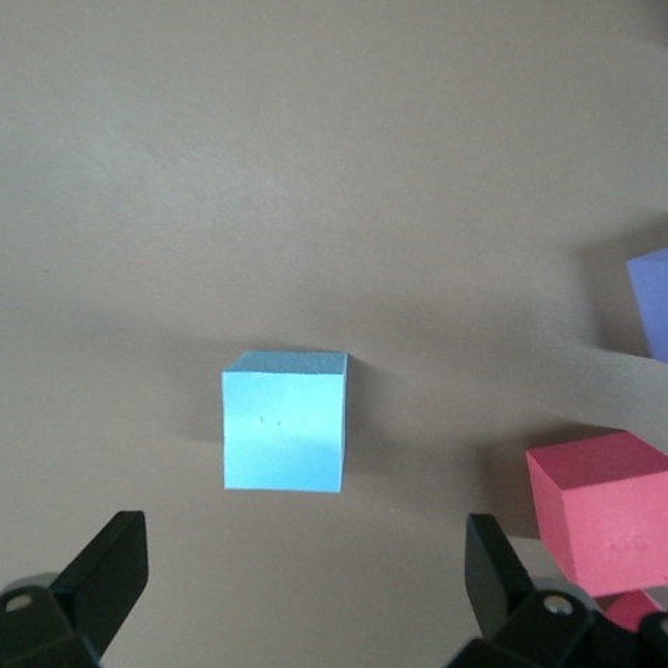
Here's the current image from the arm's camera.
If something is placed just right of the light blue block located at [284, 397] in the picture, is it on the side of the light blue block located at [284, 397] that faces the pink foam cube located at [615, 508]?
Yes
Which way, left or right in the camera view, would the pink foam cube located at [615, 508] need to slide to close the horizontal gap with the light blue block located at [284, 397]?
Left
